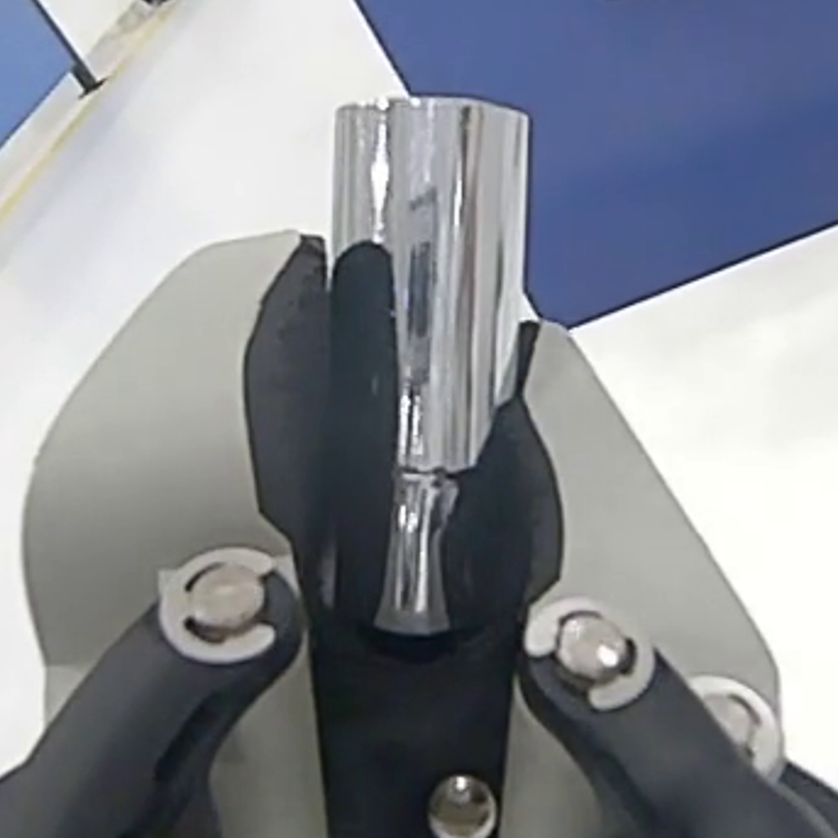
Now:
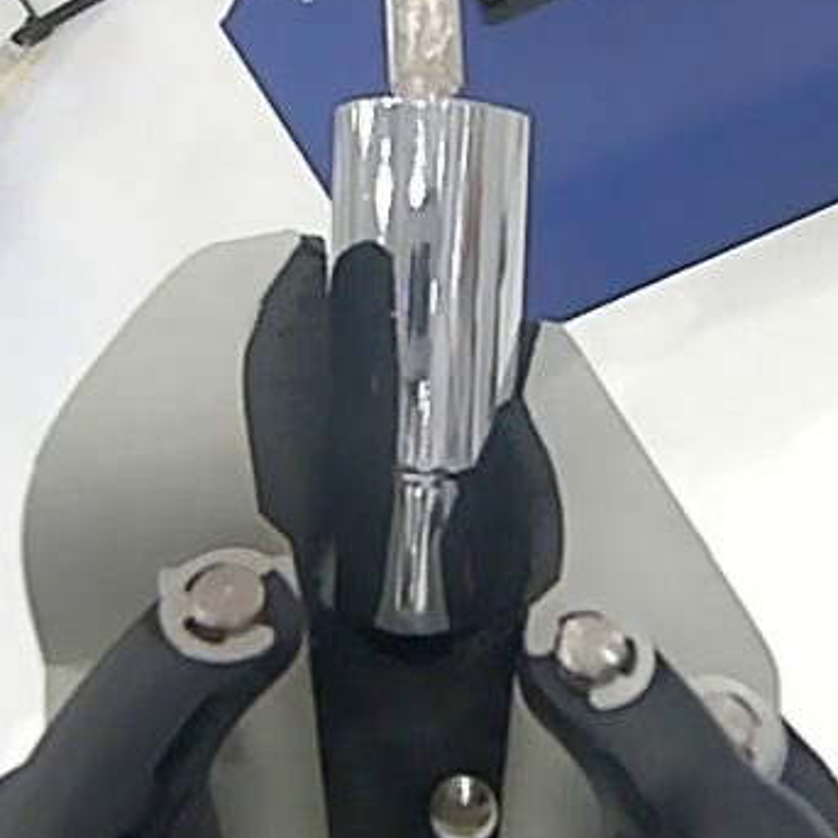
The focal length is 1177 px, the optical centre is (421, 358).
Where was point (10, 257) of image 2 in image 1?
[134, 210]
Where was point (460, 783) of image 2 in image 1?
moved
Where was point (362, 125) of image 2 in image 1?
moved
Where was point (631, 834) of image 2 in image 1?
on the gripper
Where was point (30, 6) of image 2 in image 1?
out of view
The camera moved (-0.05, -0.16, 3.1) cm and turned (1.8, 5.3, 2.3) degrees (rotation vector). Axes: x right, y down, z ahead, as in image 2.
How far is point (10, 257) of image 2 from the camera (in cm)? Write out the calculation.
Match in image 1: (134, 210)
Lens distortion: small
Without the rotation = (134, 210) rotated by (-1.8, -5.3, -2.3) degrees = (12, 258)
Disparity in x = 12 - 10 = 2 px, too small to triangulate
Estimated depth ≈ 357.1 cm
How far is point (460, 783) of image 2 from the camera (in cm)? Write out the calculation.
Match in image 1: it moved, so can't triangulate
Estimated depth ≈ 10.2 cm
